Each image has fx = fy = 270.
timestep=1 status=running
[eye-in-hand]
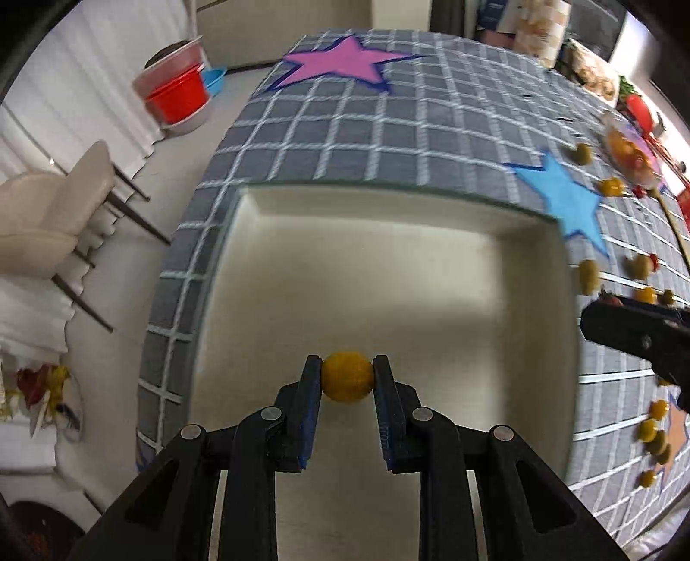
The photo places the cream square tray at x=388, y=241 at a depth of 16.4 cm.
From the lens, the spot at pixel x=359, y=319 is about 14.9 cm away.
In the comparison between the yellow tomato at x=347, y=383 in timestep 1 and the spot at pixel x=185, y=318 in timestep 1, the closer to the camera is the yellow tomato at x=347, y=383 in timestep 1.
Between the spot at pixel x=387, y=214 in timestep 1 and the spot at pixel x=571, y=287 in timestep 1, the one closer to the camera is the spot at pixel x=571, y=287 in timestep 1.
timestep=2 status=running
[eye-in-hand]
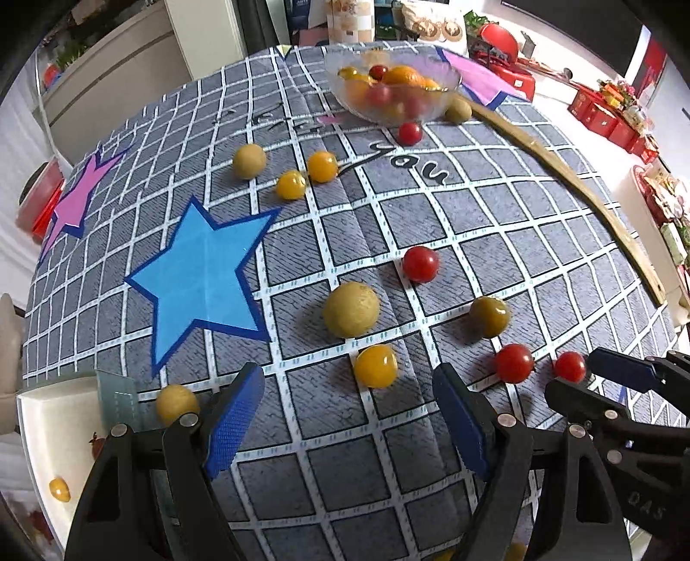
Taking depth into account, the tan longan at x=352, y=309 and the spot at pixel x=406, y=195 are 9.4 cm apart.
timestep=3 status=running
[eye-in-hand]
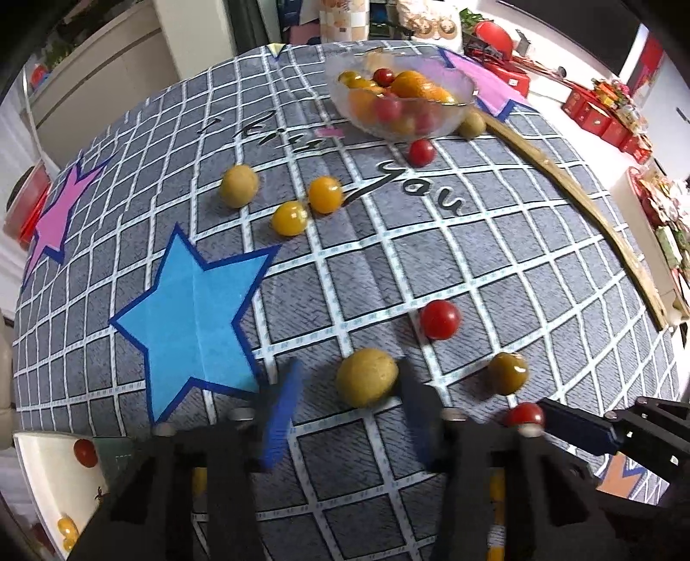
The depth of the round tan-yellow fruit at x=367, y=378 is 10.3 cm.
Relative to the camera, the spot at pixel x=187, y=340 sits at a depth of 13.0 cm.
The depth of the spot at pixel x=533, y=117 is 20.8 cm.
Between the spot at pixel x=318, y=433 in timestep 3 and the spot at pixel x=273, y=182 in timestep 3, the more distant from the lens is the spot at pixel x=273, y=182 in timestep 3.
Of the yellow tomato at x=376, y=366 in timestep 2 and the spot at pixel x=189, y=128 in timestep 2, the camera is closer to the yellow tomato at x=376, y=366 in timestep 2.
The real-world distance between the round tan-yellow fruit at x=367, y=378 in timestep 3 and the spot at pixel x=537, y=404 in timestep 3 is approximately 10.0 cm.
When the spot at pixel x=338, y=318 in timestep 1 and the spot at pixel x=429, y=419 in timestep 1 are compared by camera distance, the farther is the spot at pixel x=338, y=318 in timestep 1.
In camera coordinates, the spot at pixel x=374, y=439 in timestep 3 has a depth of 11.3 cm.
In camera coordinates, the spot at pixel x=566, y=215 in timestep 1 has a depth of 16.6 cm.
